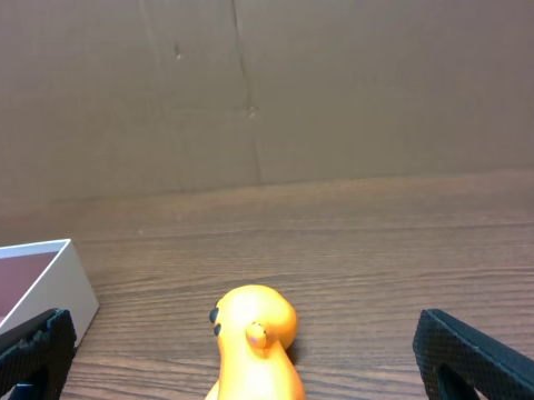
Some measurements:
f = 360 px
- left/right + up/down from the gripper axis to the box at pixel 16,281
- The sideways and vertical offset from the gripper's axis to the box at pixel 16,281 is 10 inches left and 7 inches down.
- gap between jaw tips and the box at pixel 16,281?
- The fingertips are 16 inches from the box at pixel 16,281.
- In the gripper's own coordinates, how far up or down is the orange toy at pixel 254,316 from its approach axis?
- The up/down move of the end effector in its own frame that lines it up with the orange toy at pixel 254,316 is 5 inches down.
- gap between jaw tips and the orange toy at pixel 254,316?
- The fingertips are 8 inches from the orange toy at pixel 254,316.
